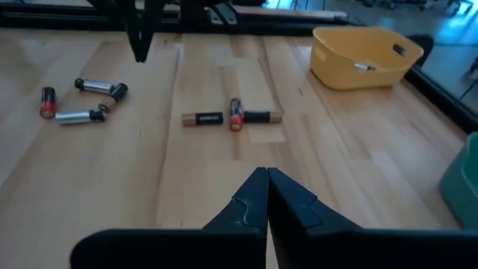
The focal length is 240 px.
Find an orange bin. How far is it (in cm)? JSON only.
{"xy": [364, 57], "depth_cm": 43.8}
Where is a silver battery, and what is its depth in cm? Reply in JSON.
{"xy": [88, 116], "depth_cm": 27.5}
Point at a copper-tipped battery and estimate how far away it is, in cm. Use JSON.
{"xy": [108, 103], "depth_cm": 29.3}
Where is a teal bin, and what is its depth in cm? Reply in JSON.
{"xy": [458, 183], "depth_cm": 21.8}
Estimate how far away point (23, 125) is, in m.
0.269
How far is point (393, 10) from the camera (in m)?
3.565
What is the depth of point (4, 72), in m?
0.340
